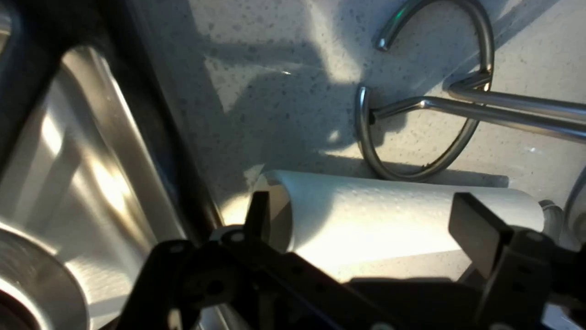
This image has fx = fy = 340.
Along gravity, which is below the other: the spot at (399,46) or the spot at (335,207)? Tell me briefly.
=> The spot at (399,46) is lower.
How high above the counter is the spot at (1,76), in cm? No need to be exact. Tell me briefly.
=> It's 4 centimeters up.
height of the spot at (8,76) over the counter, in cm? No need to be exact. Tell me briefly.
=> It's 4 centimeters up.
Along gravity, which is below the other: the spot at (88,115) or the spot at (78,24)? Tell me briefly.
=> It's the spot at (88,115).
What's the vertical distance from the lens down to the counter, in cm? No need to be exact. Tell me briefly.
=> It's 16 centimeters up.
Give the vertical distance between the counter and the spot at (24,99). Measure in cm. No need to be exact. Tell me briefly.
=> It's 4 centimeters up.
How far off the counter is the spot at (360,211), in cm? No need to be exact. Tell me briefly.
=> Its height is 4 centimeters.
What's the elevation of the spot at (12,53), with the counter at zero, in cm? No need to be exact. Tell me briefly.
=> Its height is 4 centimeters.
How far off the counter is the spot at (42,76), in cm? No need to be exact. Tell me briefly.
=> It's 4 centimeters up.
